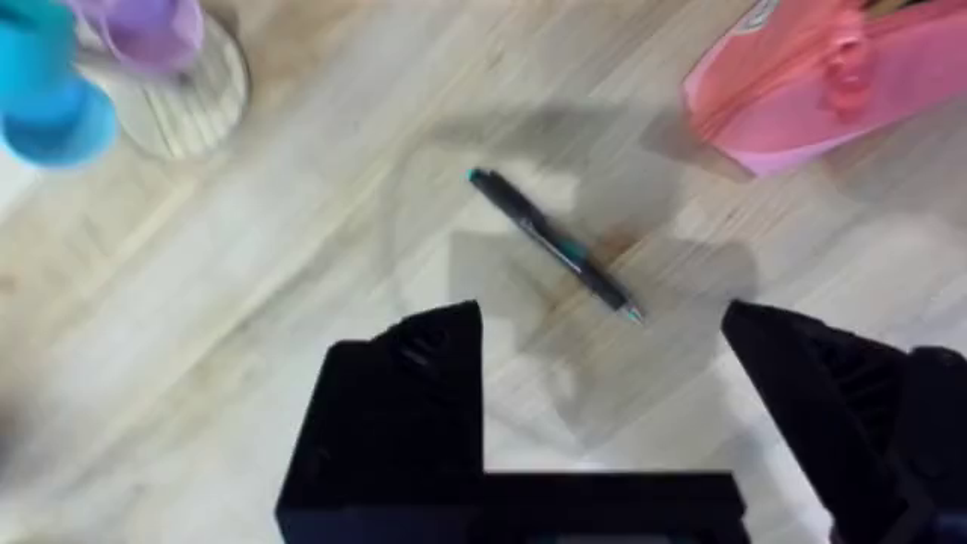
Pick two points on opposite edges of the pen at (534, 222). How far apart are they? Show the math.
Real size ≈ 14.5 cm
Opposite edges: (474, 169), (643, 318)
Size in the image = √((643 − 474)² + (318 − 169)²) = 225 px
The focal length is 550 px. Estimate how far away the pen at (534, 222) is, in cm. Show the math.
Depth = focal length × real size / size in the image = 550 × 14.5 / 225 = 35.4 cm
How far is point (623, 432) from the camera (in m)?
0.370
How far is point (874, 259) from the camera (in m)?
0.332
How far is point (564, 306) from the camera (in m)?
0.364
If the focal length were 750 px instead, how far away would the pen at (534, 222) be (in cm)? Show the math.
Depth = focal length × real size / size in the image = 750 × 14.5 / 225 = 48.3 cm
